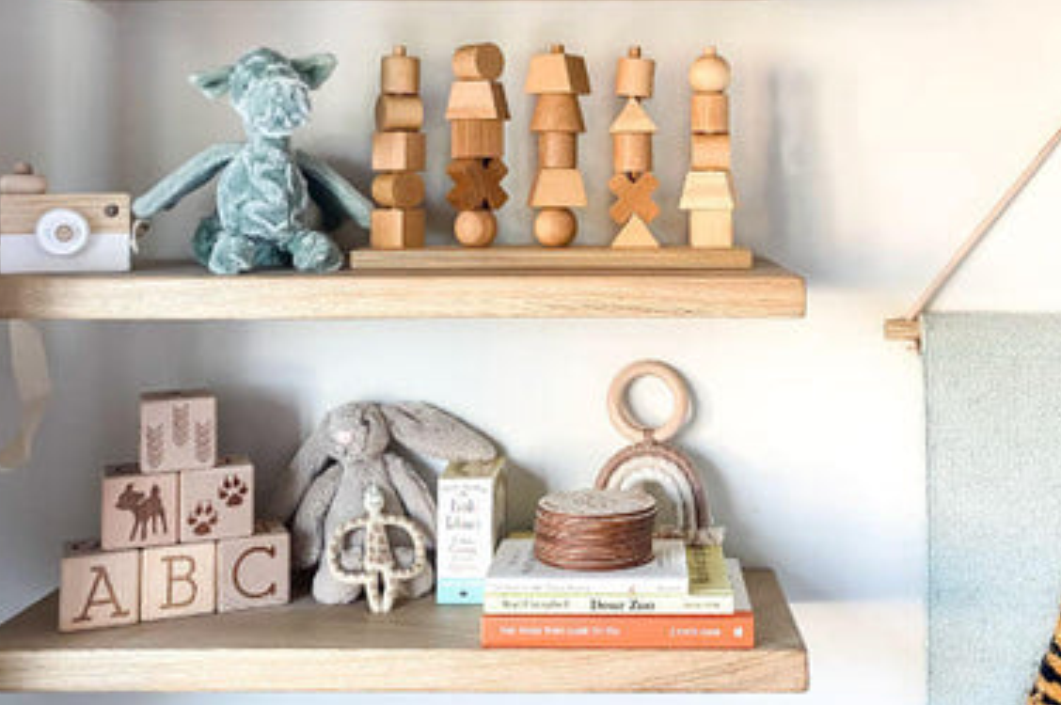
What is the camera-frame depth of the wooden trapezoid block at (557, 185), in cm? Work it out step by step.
Opposite edges: (530, 190), (585, 190)
Physical span across the view ≈ 5.3 cm
Span in the image = 585 - 530 = 55 px
Focal length ≈ 1410 px
Distance from the camera = focal length · physical span / span in the image = 1410 · 5.3 / 55 = 135.9 cm
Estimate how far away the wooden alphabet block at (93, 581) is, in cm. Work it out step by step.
Opposite edges: (92, 541), (92, 631)
Physical span across the view ≈ 8.3 cm
Span in the image = 631 - 541 = 90 px
Distance from the camera = focal length · physical span / span in the image = 1410 · 8.3 / 90 = 130.0 cm
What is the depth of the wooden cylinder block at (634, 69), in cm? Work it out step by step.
Opposite edges: (636, 45), (636, 99)
Physical span across the view ≈ 5.2 cm
Span in the image = 99 - 45 = 54 px
Distance from the camera = focal length · physical span / span in the image = 1410 · 5.2 / 54 = 135.8 cm
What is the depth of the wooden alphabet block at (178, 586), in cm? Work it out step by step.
Opposite edges: (176, 545), (176, 618)
Physical span across the view ≈ 7.0 cm
Span in the image = 618 - 545 = 73 px
Distance from the camera = focal length · physical span / span in the image = 1410 · 7.0 / 73 = 135.2 cm
